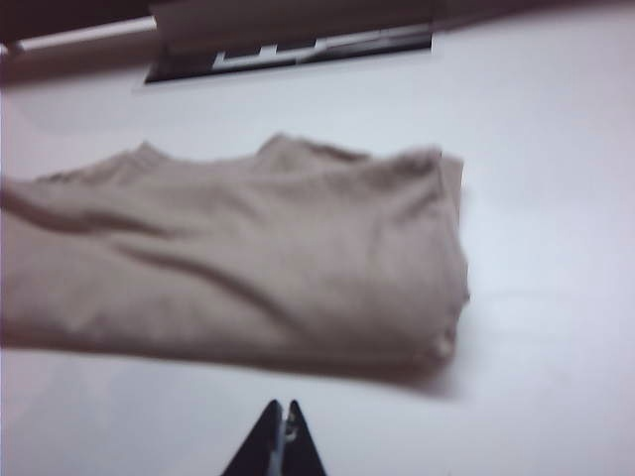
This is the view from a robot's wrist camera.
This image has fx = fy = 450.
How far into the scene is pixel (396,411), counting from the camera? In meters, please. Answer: 0.290 m
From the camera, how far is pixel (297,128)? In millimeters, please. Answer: 474 mm
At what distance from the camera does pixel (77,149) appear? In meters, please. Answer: 0.555 m
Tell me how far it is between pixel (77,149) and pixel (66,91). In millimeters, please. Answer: 149 mm
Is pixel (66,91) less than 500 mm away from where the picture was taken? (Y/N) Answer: N
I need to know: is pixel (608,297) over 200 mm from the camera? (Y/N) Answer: Y
